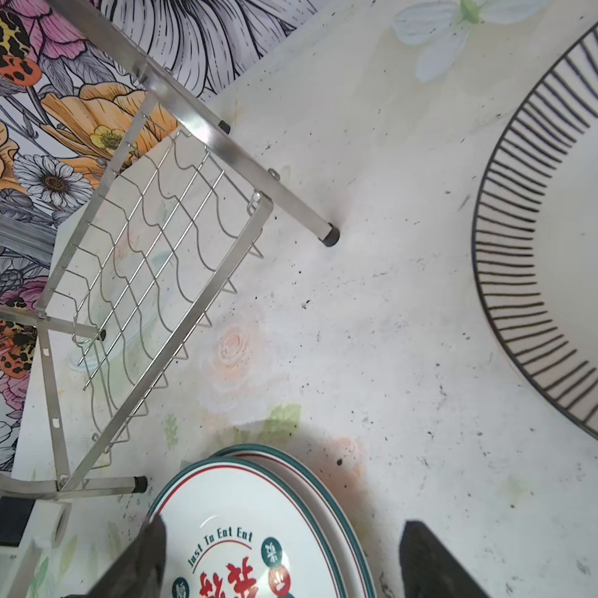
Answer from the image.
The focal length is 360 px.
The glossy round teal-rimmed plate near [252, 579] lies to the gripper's left.
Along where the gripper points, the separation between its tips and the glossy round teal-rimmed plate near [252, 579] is 10 centimetres.
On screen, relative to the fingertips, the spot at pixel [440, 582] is lower.
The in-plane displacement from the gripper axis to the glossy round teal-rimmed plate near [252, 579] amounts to 2 centimetres to the left and 17 centimetres down.
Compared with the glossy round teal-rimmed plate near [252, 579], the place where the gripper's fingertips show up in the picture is higher.
